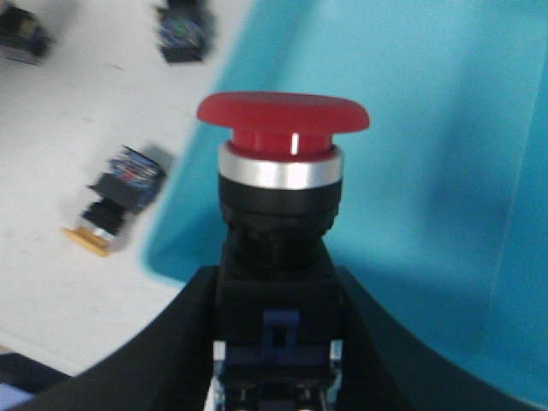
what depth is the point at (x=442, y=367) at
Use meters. 0.070 meters
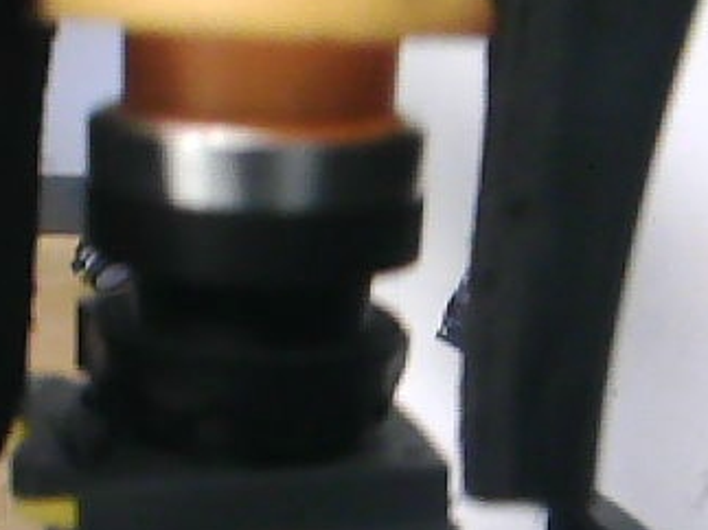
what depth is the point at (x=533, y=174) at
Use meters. 0.074 meters
